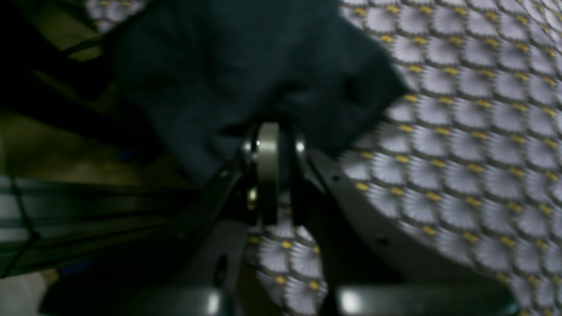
<question>please estimate depth for pixel x=422, y=75
Report lengths in centimeters. Answer in a sentence.</question>
<answer>It's 20.7 cm away.</answer>
<question>What's the difference between how far pixel x=434, y=115 is and how far pixel x=364, y=203 is from the camera? Report lengths in centimeters. Tell me briefly.</question>
<answer>About 13.1 cm.</answer>
<question>depth of pixel x=518, y=276
Report lengths in centimeters. Answer in a sentence.</question>
<answer>That's 17.5 cm.</answer>
<question>Give me the range from the camera to pixel x=407, y=157. Report lengths in centimeters. Tell me briefly.</question>
<answer>19.9 cm, roughly.</answer>
<question>Any idea how far pixel x=407, y=157 is from pixel x=541, y=238? Report lengths in centimeters. Tell me briefly.</question>
<answer>Estimated: 11.1 cm.</answer>
<question>Estimate the camera's range to pixel x=541, y=238. Report lengths in centimeters. Tell me briefly.</question>
<answer>17.6 cm from the camera.</answer>
